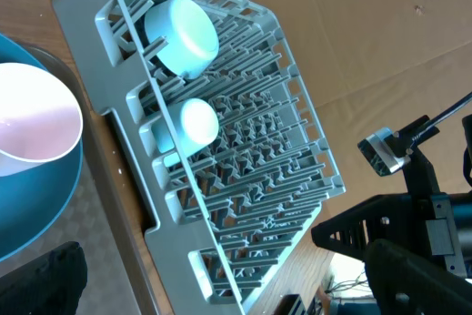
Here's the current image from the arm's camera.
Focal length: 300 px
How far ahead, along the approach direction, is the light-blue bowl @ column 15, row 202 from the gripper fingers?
0.138 meters

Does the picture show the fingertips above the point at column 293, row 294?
yes

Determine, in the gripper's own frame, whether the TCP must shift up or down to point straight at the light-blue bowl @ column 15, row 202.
down

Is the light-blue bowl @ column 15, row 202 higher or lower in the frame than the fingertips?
higher

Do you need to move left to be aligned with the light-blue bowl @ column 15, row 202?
yes

